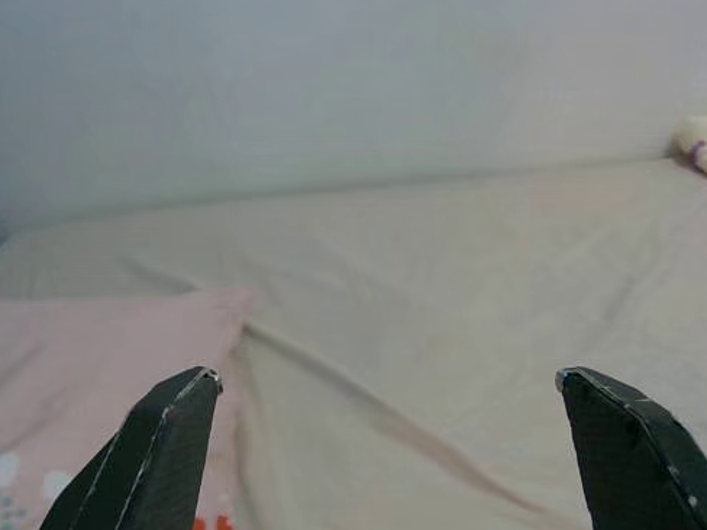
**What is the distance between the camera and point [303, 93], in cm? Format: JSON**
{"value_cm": 98}

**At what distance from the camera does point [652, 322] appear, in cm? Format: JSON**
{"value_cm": 76}

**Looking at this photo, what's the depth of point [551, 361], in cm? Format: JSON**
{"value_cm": 70}

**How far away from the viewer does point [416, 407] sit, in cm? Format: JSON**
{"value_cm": 64}

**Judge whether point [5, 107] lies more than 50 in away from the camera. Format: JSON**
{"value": false}

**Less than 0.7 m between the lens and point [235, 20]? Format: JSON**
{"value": false}

